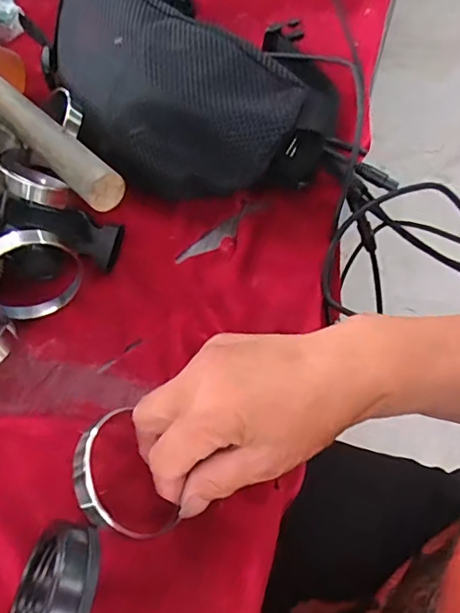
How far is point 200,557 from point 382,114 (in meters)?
1.73

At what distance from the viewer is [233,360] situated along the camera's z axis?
0.886 feet

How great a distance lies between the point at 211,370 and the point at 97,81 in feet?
0.98

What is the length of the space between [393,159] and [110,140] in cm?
146.6

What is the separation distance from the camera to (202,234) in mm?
421

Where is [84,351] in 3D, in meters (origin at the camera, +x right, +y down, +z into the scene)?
(-0.103, 0.032, 0.368)

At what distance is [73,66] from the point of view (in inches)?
18.22

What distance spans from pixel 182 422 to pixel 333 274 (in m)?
0.20

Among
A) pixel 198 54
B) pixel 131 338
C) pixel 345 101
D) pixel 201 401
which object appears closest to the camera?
pixel 201 401

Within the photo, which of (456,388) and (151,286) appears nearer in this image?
(456,388)

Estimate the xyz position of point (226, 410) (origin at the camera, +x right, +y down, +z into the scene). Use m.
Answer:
(-0.002, 0.049, 0.249)

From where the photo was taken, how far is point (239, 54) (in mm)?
402

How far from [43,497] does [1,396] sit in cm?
8.0

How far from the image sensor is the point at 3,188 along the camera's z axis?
383 mm

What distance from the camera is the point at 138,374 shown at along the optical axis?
352 mm

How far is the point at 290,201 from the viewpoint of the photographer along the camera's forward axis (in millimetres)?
436

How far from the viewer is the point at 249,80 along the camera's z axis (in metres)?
0.40

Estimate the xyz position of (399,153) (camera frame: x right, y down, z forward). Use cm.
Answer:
(55.4, -49.9, 180.2)

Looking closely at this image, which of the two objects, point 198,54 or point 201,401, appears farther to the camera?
point 198,54

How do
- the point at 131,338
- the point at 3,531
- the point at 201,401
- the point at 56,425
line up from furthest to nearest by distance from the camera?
the point at 131,338 → the point at 56,425 → the point at 3,531 → the point at 201,401

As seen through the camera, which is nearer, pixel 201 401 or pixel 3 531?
pixel 201 401

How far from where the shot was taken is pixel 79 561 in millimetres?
243

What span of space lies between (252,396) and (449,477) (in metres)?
0.29
